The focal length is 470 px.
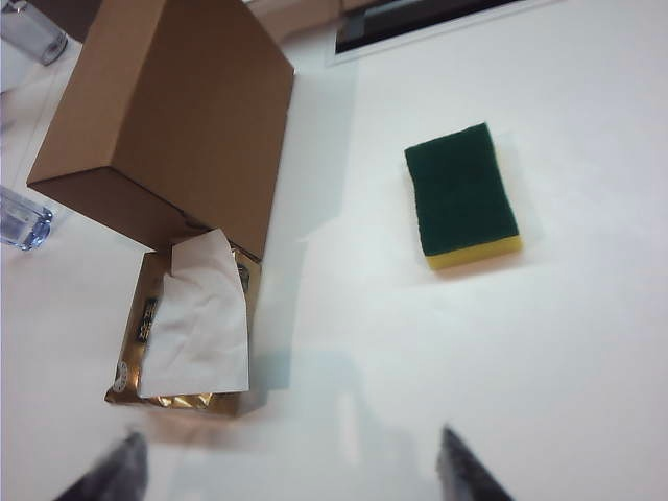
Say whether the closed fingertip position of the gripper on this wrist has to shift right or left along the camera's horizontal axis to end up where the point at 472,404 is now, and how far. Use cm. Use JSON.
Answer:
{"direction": "right", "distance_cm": 10.0}

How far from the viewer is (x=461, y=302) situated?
36.0cm

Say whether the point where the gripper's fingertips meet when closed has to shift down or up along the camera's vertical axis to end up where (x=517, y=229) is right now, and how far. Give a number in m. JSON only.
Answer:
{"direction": "up", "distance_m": 0.051}

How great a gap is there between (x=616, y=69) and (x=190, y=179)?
0.354m

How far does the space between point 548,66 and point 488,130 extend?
3.78 inches

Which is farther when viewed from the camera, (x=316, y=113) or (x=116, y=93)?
(x=316, y=113)

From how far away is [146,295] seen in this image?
1.342 feet

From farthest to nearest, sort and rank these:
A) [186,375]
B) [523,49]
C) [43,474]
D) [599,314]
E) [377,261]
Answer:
[43,474] > [523,49] > [377,261] > [186,375] > [599,314]

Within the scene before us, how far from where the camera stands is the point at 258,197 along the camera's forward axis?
0.454m

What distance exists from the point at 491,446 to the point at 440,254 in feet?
0.441

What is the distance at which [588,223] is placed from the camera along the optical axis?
0.345 m

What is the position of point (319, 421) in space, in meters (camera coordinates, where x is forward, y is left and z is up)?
(0.368, 0.016, -0.133)

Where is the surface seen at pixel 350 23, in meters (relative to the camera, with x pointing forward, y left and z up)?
(0.544, -0.012, 0.257)

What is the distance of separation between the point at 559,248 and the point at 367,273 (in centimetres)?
14.9

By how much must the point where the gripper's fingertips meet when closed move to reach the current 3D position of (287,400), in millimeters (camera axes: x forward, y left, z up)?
(291, 34, -86)

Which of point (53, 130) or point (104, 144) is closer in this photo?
point (104, 144)

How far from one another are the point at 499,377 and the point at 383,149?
0.754ft

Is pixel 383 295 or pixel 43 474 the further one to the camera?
pixel 43 474

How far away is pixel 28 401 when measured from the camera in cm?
51.0

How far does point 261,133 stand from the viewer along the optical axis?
18.49 inches

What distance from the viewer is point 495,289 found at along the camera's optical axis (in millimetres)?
353

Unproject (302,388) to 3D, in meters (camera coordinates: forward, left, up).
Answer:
(0.385, 0.031, -0.113)

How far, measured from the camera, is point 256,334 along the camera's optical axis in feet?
1.393

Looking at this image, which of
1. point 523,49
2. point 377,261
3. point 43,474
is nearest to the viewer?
point 377,261

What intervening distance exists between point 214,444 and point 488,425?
22.4 centimetres

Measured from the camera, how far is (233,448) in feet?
1.277

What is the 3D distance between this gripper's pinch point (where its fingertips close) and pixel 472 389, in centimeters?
26.4
